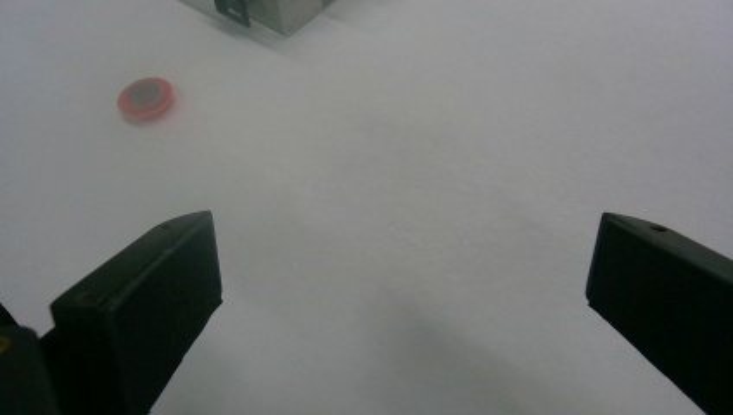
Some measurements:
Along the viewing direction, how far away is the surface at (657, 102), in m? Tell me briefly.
Looking through the camera, the surface at (657, 102) is about 0.204 meters away.
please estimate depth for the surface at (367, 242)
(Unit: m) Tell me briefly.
The distance between the lens and the surface at (367, 242) is 0.167 meters.
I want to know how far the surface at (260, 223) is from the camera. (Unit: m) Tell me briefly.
The surface at (260, 223) has a depth from the camera of 0.173 meters.
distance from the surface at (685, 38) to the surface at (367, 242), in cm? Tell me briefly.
The surface at (685, 38) and the surface at (367, 242) sit about 23.6 centimeters from each other.
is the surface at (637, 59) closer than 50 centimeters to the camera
yes
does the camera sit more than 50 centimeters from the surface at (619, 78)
no
